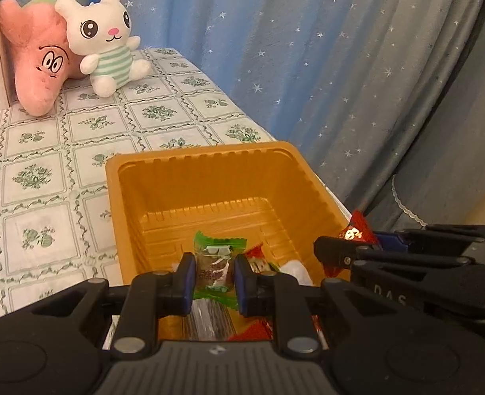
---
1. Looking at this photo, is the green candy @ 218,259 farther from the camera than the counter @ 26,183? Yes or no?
no
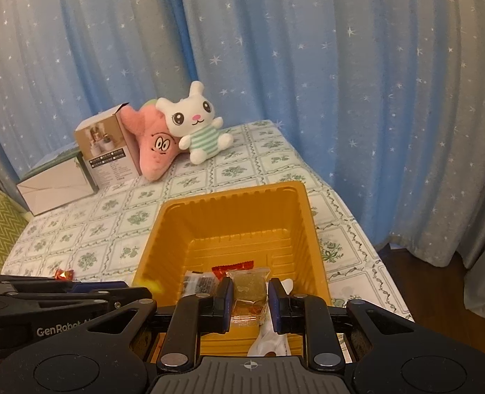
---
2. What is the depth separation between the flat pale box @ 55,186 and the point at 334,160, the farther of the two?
11.4 in
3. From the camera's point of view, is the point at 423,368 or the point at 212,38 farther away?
the point at 212,38
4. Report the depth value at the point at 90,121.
22.9 in
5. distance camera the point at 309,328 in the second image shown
2.7 in
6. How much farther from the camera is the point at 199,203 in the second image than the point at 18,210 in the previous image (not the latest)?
5.0 in
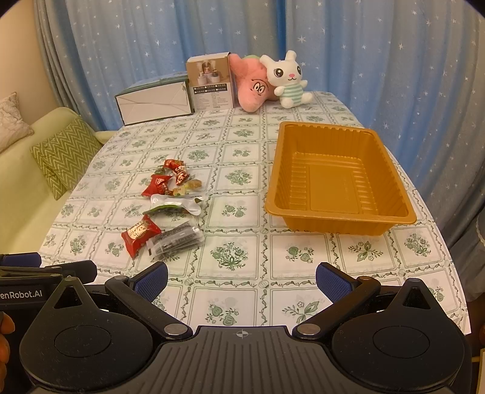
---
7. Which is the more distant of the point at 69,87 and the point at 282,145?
the point at 69,87
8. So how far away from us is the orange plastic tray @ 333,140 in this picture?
17.7 in
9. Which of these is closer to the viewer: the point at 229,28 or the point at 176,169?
the point at 176,169
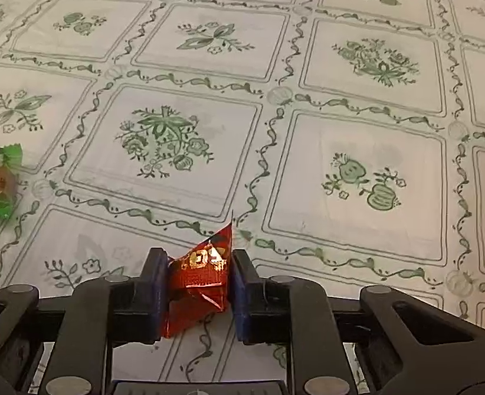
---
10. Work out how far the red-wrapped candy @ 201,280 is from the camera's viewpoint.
5.2 in
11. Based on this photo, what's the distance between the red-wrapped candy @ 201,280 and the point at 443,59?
8.6 in
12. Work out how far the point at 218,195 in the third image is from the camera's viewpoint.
16.3 in
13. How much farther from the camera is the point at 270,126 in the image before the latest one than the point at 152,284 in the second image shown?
11.3 in
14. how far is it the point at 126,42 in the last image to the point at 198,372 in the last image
8.2 in
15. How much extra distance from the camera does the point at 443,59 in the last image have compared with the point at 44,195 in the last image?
1.9 in
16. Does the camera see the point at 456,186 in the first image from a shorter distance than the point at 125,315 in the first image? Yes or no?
no
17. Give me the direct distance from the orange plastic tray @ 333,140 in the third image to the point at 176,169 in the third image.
13.5 in
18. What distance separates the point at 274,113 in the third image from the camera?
25.3 in
